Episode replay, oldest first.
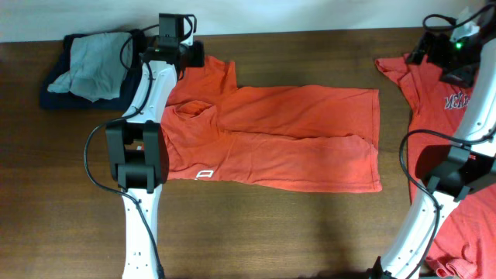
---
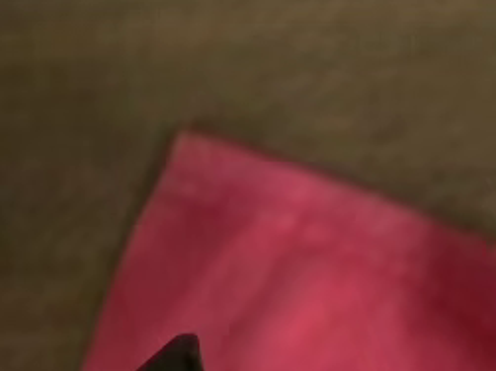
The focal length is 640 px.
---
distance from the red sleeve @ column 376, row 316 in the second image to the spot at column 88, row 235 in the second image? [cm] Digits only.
7.0
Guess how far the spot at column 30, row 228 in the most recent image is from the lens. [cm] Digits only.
16.0
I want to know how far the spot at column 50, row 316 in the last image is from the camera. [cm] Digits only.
15.5
